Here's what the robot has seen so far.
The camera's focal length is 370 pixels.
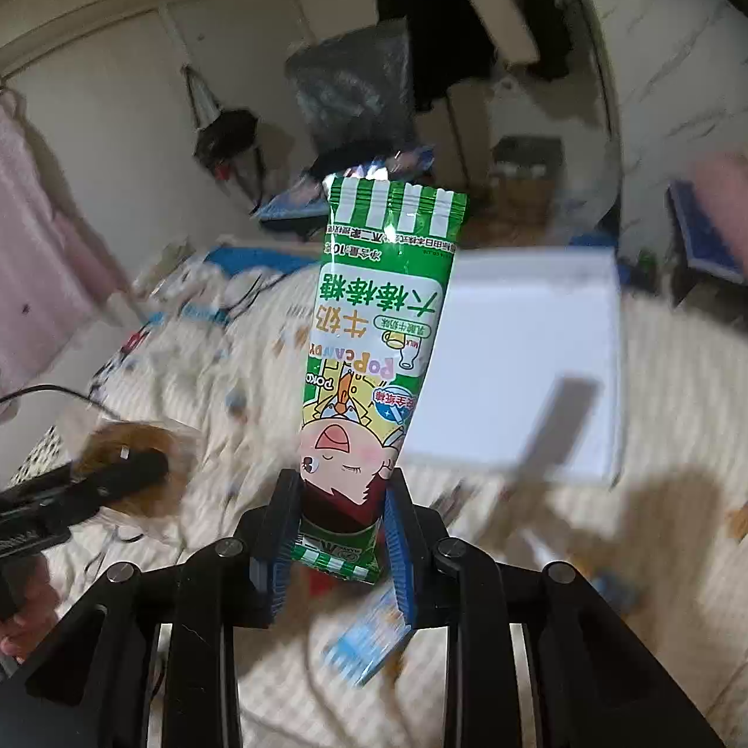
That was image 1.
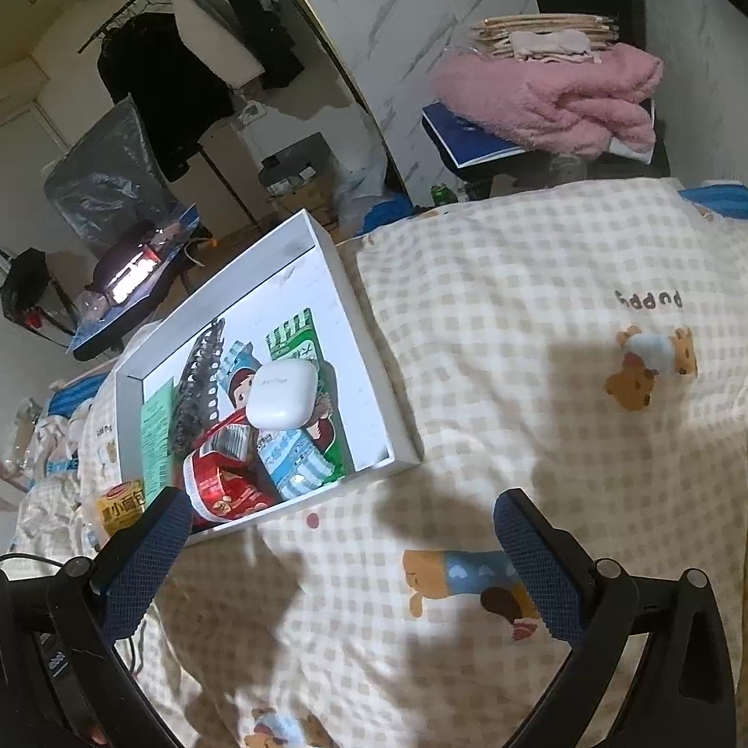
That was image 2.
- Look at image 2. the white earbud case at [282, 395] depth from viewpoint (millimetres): 213
